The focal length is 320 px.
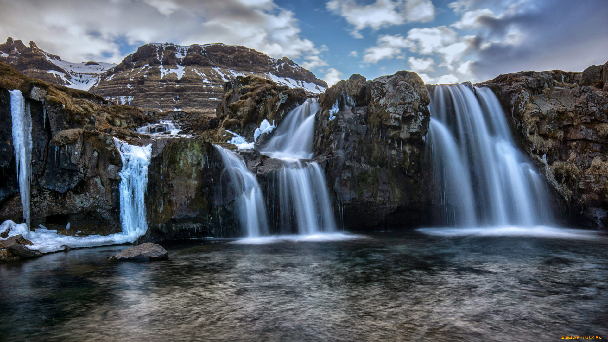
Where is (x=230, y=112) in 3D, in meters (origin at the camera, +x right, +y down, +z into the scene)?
(-6.07, -4.87, 26.61)

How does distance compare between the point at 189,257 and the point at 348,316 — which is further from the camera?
the point at 189,257

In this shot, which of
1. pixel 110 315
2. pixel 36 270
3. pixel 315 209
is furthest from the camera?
pixel 315 209

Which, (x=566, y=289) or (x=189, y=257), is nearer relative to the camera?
(x=566, y=289)

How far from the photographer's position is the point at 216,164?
16.6 m

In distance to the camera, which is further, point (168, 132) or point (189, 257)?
point (168, 132)

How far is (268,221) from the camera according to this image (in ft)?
56.5

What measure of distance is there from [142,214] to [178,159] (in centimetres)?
321

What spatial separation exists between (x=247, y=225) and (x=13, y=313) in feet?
34.6

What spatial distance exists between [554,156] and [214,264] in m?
19.0

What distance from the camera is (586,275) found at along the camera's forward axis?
882cm

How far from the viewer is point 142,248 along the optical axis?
12.2m

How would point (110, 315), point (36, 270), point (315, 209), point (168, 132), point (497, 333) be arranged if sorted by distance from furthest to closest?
1. point (168, 132)
2. point (315, 209)
3. point (36, 270)
4. point (110, 315)
5. point (497, 333)

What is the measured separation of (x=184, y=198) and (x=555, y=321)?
1448cm

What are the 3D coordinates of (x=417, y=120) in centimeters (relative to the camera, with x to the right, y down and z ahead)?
(631, -282, 1784)

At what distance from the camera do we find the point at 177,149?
16141mm

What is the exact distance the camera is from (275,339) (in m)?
5.44

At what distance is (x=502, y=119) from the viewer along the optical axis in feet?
64.4

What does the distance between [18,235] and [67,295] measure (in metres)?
7.88

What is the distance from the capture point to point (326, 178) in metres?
18.0

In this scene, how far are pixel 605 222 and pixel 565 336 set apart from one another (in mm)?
16473

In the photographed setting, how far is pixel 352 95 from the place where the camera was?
2020 cm

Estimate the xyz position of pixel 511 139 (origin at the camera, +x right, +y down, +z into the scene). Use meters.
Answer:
(12.44, -1.87, 19.25)
